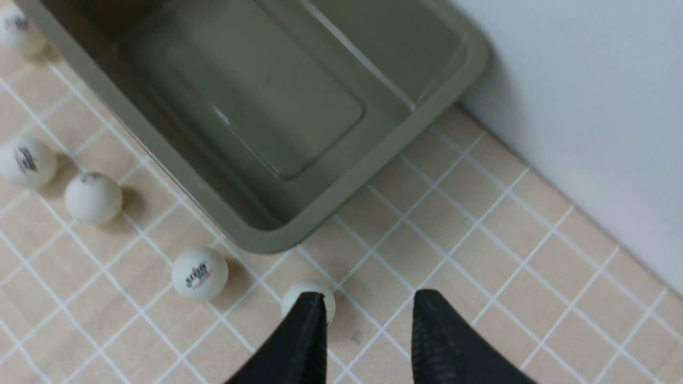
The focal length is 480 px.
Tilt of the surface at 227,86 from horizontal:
1°
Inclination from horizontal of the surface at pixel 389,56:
82°
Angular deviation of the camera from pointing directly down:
21°
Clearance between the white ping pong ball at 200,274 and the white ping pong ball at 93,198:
0.067 m
